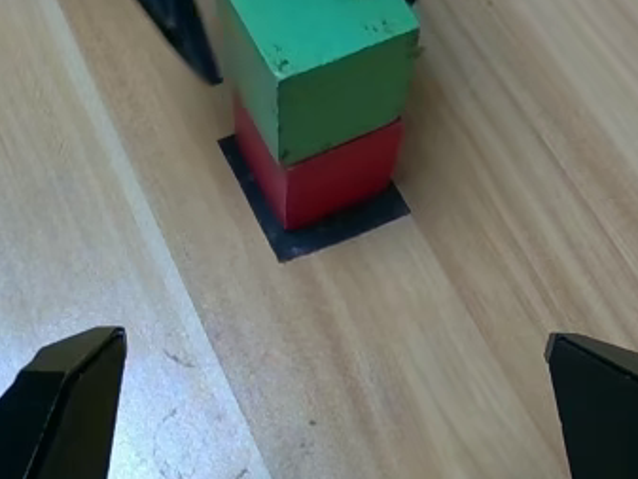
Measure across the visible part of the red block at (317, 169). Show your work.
Real size ≈ 4.9 cm
Endpoints: (247, 159), (389, 181)
Apparent size = √((389 - 247)² + (181 - 159)²) = 144 px
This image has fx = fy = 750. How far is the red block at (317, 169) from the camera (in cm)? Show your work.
Distance = focal length · real size / apparent size = 750 · 4.9 / 144 = 25.5 cm
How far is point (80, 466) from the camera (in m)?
0.102
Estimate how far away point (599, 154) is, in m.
0.267
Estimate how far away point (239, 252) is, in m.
0.253
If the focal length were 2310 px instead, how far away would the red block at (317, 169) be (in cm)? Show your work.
Distance = focal length · real size / apparent size = 2310 · 4.9 / 144 = 78.6 cm
